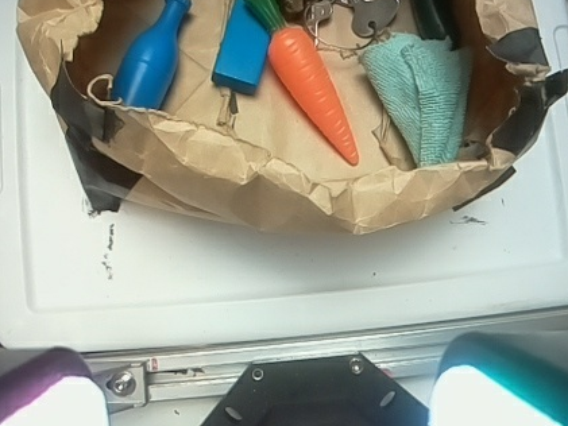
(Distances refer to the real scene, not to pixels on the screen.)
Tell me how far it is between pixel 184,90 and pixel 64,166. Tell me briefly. About 99 mm.
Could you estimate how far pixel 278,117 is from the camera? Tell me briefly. 291 mm from the camera.
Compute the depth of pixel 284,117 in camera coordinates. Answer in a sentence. It's roughly 291 mm from the lens.
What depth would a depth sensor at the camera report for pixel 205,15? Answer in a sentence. That's 296 mm.
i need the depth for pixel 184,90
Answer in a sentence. That's 290 mm.
